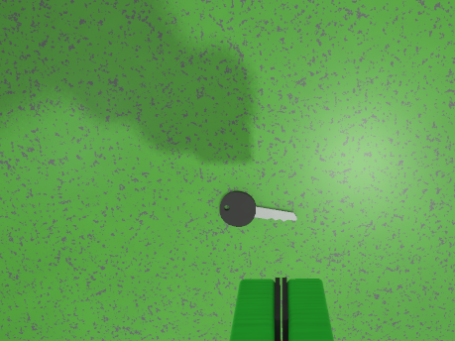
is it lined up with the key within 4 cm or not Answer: yes
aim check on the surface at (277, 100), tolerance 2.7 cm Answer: no
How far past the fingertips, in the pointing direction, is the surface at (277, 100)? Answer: around 14.1 cm
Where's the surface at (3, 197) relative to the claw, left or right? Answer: left
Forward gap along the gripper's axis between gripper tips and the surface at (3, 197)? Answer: around 13.9 cm
